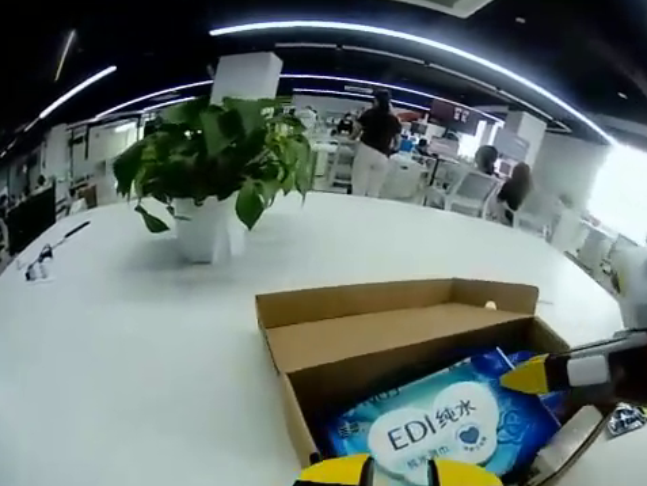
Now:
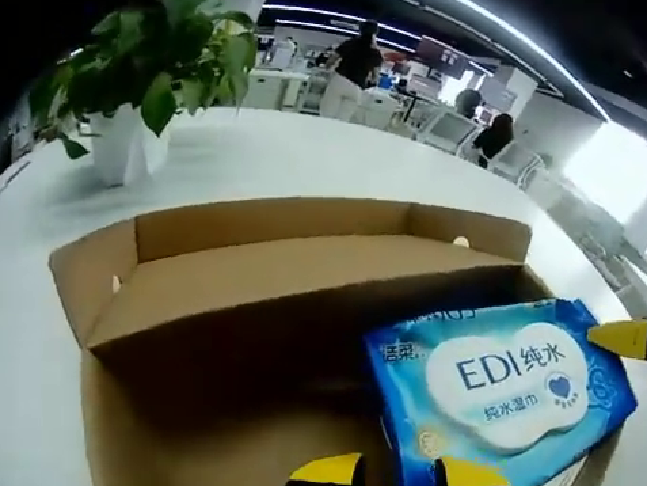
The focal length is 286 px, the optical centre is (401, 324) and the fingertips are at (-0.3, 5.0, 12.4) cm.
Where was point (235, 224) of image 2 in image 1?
[331, 303]
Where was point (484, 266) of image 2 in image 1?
[507, 321]
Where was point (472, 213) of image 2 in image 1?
[495, 283]
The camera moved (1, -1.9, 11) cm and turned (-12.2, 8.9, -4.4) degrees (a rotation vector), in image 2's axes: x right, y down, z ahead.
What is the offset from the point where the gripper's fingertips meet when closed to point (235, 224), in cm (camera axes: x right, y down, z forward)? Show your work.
Match in image 1: (331, 303)
Lens distortion: too large to triangulate
Depth ~ 20.1 cm
Right of the camera ~ -13.9 cm
Down from the camera ~ -8.4 cm
Offset = (right, down, depth) - fingertips = (-13.9, -8.4, 20.1) - (-0.3, 5.0, 12.4) = (-13.6, -13.4, 7.7) cm
Between the fingers? no
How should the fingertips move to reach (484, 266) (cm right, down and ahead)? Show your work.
Match in image 1: (507, 321)
Lens distortion: too large to triangulate
Depth ~ 19.6 cm
Right of the camera ~ 6.0 cm
Down from the camera ~ -4.1 cm
Offset = (right, down, depth) - fingertips = (6.0, -4.1, 19.6) - (-0.3, 5.0, 12.4) = (6.3, -9.1, 7.2) cm
Between the fingers? no
